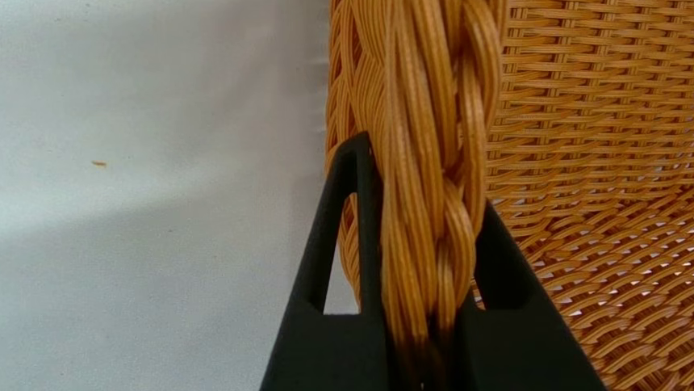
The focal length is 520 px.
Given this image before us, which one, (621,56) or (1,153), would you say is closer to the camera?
(1,153)

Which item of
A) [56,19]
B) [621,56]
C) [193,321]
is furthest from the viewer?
[621,56]

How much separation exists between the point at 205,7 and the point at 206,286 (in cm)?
8.3

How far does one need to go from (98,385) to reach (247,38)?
0.111 metres

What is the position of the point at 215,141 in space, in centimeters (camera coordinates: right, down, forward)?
(-3.7, -1.5, 14.9)

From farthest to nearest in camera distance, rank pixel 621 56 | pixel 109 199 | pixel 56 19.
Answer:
pixel 621 56 → pixel 109 199 → pixel 56 19

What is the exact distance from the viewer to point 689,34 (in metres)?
0.206

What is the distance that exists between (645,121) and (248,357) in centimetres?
18.4

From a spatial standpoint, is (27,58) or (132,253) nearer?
(27,58)

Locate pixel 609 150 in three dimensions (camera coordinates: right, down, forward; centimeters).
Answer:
(10.6, -1.8, 20.6)

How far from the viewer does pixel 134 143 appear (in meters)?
0.138

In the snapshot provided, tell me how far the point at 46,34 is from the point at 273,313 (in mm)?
107

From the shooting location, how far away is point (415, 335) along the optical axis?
78mm

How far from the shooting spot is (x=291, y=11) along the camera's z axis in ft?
0.476

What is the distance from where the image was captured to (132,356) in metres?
0.160

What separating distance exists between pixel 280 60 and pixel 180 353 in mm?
97

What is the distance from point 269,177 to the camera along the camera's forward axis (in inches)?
6.32

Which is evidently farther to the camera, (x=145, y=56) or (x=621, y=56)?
(x=621, y=56)

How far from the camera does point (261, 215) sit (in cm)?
16.4

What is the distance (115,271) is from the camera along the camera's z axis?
0.486 feet

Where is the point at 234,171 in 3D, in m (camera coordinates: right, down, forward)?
(-0.033, -0.007, 0.155)

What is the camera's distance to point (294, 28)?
0.147m
